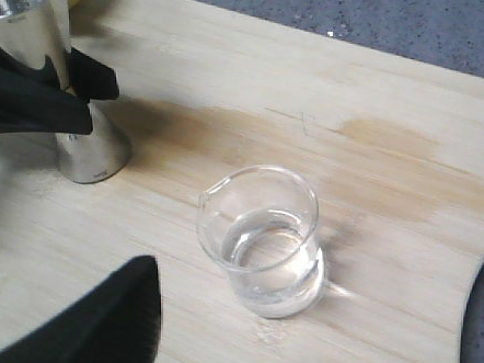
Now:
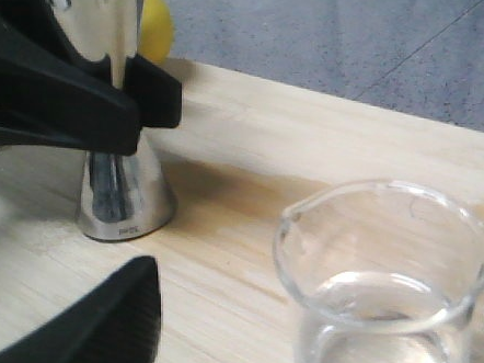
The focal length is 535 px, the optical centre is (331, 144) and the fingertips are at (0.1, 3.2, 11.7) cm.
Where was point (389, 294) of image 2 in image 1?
[268, 218]
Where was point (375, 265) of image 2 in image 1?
[257, 206]
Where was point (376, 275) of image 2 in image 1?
[258, 212]
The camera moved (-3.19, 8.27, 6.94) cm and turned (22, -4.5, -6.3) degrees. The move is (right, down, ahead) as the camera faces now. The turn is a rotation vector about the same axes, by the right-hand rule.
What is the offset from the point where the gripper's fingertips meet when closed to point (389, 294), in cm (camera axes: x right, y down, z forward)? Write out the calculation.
Same point in image 1: (268, 218)
Lens distortion: small
With the camera's turn undone = (268, 218) rotated by (-22, 4.5, 6.3) degrees = (284, 443)
Parallax in y = 443 - 294 = 149 px
Pixels from centre = 443 - 144 = 299 px
Depth = (focal length * move down - pixels from centre * move ahead) / parallax = (535 * 8.27 - 299 * 6.94) / 149 = (4424.45 - 2075.06) / 149 = 2349.39 / 149 = 15.8 cm
Right of the camera = (x - centre x) * depth / focal length = (389 - 331) * 15.8 / 535 = 1.7 cm
Down from the camera = (y - centre y) * depth / focal length = (294 - 144) * 15.8 / 535 = 4.4 cm
From the fingertips = (right, down, depth) - fingertips = (1.7, 4.4, 15.8) - (0.1, 3.2, 11.7) = (1.6, 1.2, 4.1) cm
Between the fingers? no
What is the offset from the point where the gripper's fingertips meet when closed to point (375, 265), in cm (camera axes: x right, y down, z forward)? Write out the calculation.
Same point in image 1: (257, 206)
Lens distortion: small
With the camera's turn undone = (257, 206) rotated by (-22, 4.5, 6.3) degrees = (274, 426)
Parallax in y = 426 - 265 = 161 px
Pixels from centre = 426 - 144 = 282 px
Depth = (focal length * move down - pixels from centre * move ahead) / parallax = (535 * 8.27 - 282 * 6.94) / 161 = (4424.45 - 1957.08) / 161 = 2467.37 / 161 = 15.3 cm
Right of the camera = (x - centre x) * depth / focal length = (375 - 331) * 15.3 / 535 = 1.3 cm
Down from the camera = (y - centre y) * depth / focal length = (265 - 144) * 15.3 / 535 = 3.5 cm
From the fingertips = (right, down, depth) - fingertips = (1.3, 3.5, 15.3) - (0.1, 3.2, 11.7) = (1.2, 0.3, 3.6) cm
Between the fingers? no
